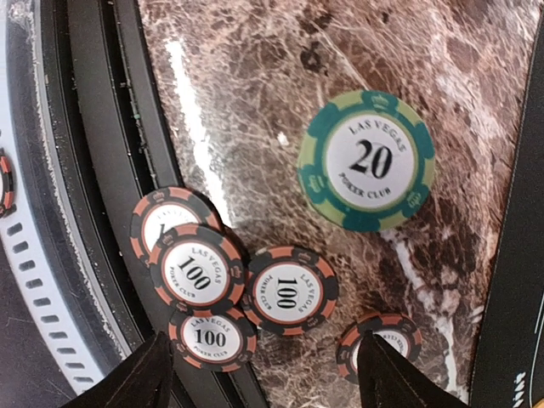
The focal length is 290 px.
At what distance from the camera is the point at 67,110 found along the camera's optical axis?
0.366ft

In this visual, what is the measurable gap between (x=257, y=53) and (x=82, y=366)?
18.7 cm

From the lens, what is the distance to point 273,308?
113mm

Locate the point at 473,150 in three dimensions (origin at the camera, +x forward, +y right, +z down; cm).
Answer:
(9.9, 8.7, -2.3)

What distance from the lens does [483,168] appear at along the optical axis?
9.9cm

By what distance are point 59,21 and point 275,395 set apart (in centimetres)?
22.2

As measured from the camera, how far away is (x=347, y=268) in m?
0.11

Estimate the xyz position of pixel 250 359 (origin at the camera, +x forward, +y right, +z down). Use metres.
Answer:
(0.120, -0.006, 0.070)

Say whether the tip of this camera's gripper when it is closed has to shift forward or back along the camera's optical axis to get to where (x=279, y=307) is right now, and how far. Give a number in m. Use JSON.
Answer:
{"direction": "forward", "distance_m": 0.019}

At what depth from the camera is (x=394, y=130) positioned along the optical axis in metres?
0.07

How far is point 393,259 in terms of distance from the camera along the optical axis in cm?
10.9

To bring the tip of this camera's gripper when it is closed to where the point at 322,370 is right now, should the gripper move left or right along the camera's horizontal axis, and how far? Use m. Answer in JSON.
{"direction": "right", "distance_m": 0.027}

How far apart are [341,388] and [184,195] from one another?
11.6 cm

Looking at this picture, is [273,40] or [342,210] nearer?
[342,210]

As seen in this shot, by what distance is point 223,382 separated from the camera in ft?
0.41

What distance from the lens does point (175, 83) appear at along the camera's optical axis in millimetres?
105

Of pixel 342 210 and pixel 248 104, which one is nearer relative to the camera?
pixel 342 210

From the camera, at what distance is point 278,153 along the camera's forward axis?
0.11m

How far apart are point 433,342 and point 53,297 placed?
0.20 metres

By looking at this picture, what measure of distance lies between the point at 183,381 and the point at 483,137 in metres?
0.18

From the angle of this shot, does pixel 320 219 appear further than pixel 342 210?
Yes

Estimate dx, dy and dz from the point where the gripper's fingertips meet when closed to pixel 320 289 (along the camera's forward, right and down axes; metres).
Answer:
(0.016, 0.021, -0.019)

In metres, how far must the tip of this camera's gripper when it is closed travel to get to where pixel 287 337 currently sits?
0.03

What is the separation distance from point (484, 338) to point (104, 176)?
0.655ft

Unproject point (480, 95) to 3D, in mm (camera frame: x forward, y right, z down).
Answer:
(95, 92, -46)
